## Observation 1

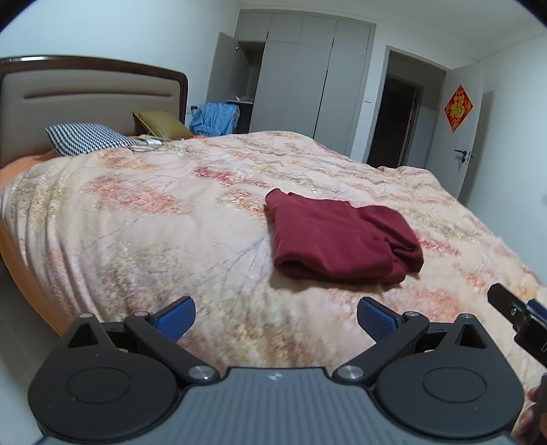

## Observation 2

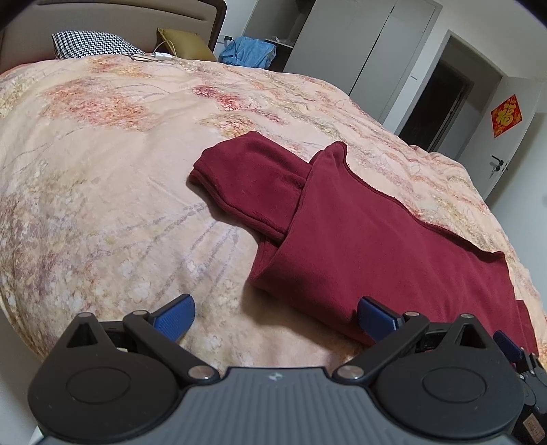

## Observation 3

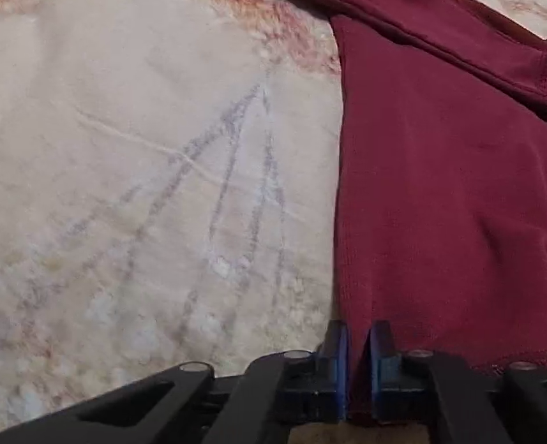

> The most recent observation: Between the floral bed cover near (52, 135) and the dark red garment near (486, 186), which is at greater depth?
dark red garment
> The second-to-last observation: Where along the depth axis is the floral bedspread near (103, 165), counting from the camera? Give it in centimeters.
18
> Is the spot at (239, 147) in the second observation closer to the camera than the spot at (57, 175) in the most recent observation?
no
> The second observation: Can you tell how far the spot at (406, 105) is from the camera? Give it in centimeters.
231
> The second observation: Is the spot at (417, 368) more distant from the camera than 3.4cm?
yes
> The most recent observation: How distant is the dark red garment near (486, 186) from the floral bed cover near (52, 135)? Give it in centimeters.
20
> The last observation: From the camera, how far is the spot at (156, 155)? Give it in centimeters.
19
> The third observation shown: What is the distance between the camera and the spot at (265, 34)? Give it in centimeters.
28
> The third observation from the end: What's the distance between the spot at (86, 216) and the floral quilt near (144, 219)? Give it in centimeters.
13
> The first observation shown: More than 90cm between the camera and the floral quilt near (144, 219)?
no
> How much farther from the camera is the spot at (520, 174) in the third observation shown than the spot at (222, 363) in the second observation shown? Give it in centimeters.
10
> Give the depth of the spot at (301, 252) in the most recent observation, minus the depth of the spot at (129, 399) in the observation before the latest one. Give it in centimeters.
14
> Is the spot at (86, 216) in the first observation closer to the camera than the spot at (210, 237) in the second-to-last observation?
no
